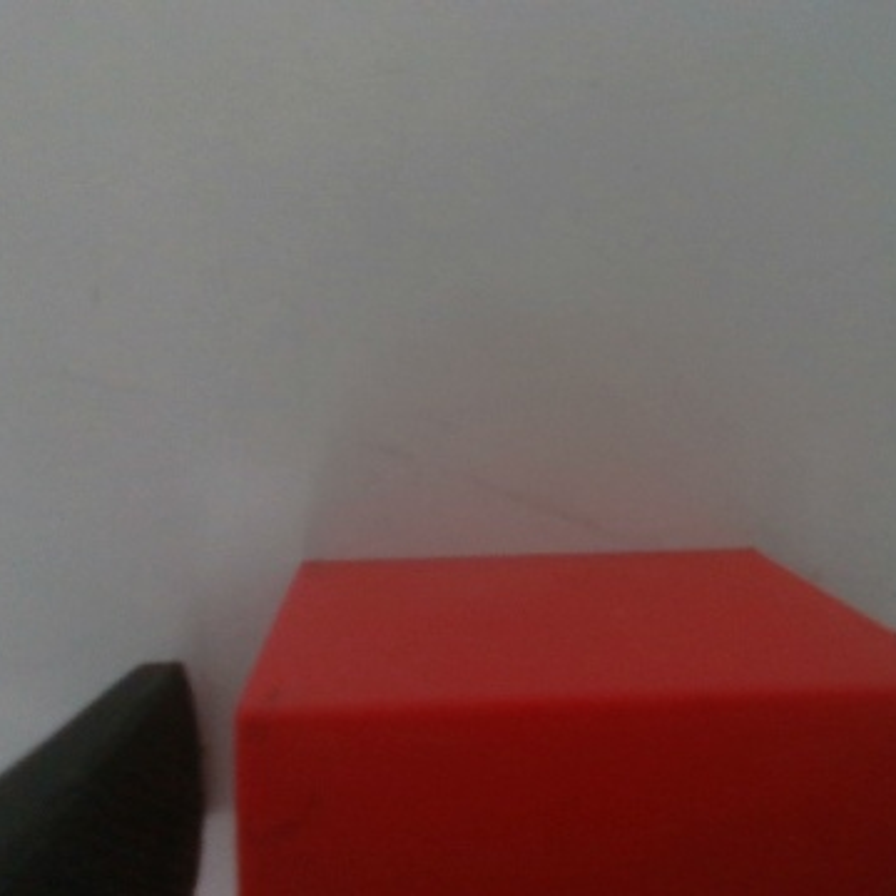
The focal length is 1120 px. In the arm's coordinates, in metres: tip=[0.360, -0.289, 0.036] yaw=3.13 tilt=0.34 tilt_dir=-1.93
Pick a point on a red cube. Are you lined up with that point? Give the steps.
Red cube: at (603, 723)
Going straight down, the gripper lands at: (557, 724)
Gap right in the picture ≈ -0.002 m
Gap up in the picture ≈ 0.011 m
Picture right, in the arm's axes = (cos(yaw), sin(yaw)) = (cos(3.13), sin(3.13)) = (-1.000, 0.012)
Picture up, in the arm's axes = (-sin(yaw), cos(yaw)) = (-0.012, -1.000)
Move = gap right · picture right + gap up · picture up = -0.002 · (-1.000, 0.012) + 0.011 · (-0.012, -1.000) = (0.002, -0.011) m
Goal = tip + move = (0.360, -0.289) + (0.002, -0.011) = (0.362, -0.300) m
Length of the move = √(0.002² + (-0.011)²) = 0.011 m
Lined up (within 0.02 m)? 0.011 < 0.02, so yes
